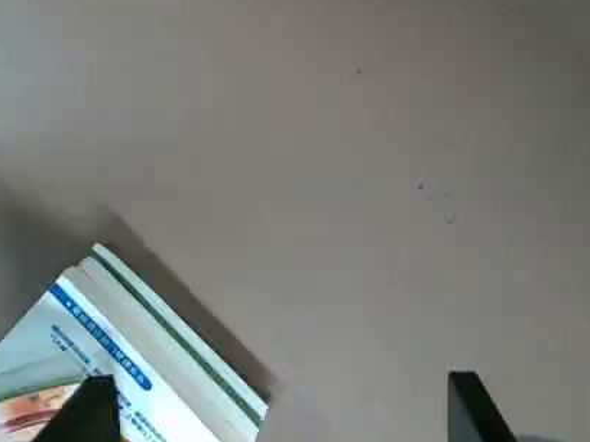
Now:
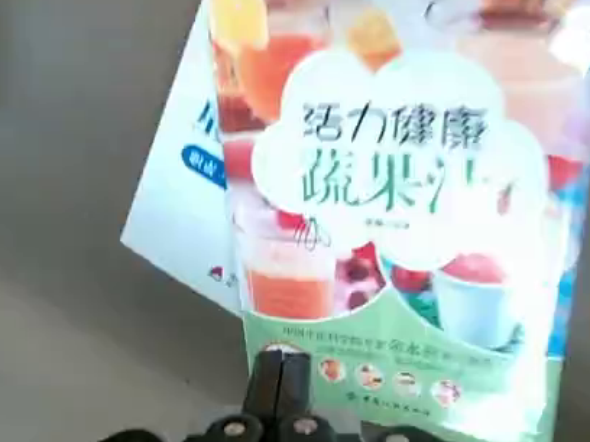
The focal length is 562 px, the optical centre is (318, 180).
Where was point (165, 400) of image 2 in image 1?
out of view
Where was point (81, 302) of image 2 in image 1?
out of view
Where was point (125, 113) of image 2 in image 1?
out of view
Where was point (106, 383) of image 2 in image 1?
out of view
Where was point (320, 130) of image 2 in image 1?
out of view
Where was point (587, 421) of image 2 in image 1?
out of view
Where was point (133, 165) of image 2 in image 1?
out of view
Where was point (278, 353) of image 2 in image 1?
on the gripper
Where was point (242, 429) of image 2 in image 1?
on the gripper
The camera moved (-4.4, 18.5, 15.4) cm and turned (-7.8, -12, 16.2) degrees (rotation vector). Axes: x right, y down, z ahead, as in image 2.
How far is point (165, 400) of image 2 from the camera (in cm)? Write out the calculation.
Same point in image 1: out of view, so can't triangulate
Depth ≈ 46.1 cm
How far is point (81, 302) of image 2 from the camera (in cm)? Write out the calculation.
Same point in image 1: out of view, so can't triangulate
Depth ≈ 44.6 cm
